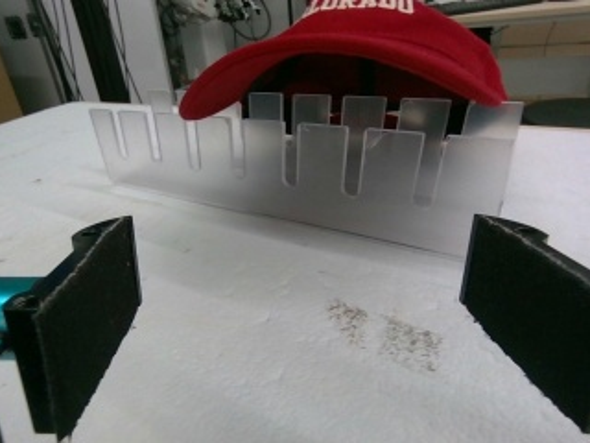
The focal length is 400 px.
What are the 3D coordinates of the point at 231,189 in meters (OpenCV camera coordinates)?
(-0.045, -0.023, 0.278)

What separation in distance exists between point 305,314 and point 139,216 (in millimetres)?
157

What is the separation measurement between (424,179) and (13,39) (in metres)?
2.391

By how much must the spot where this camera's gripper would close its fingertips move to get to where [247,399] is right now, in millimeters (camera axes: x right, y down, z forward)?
(-17, 63, 42)

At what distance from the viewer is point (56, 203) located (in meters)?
0.310

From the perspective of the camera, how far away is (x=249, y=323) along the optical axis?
0.621 ft

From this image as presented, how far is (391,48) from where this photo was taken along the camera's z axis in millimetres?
190

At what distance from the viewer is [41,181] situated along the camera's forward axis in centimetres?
35.4

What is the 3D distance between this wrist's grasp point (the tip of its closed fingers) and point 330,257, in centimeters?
12.2

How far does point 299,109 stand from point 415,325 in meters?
0.167

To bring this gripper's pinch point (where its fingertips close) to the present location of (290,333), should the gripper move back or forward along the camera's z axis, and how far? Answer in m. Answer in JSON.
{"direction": "forward", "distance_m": 0.070}

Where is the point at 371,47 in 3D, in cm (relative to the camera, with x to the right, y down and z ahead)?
(3.5, -8.2, 19.1)

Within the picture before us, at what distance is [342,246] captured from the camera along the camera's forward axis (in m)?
0.240

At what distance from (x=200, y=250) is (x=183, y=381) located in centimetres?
9.8

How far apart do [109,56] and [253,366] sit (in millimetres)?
1529

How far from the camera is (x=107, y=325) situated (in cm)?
8.0

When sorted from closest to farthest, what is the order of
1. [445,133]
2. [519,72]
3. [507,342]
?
[507,342] < [445,133] < [519,72]

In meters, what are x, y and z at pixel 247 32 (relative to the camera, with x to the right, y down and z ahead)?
(-0.409, -1.630, 3.421)

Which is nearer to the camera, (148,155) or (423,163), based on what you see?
(423,163)

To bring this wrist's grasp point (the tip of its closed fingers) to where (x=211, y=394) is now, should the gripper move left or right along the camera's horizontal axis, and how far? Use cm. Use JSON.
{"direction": "left", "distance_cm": 3.2}

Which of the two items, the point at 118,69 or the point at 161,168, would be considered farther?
the point at 118,69

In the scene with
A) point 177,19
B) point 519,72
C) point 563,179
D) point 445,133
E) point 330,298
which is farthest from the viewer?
point 177,19

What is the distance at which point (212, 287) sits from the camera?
21.4 cm

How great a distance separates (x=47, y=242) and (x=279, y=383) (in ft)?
0.645

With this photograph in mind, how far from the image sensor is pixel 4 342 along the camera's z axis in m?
0.062

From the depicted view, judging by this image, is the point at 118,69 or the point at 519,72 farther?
the point at 519,72

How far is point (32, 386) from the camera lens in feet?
0.201
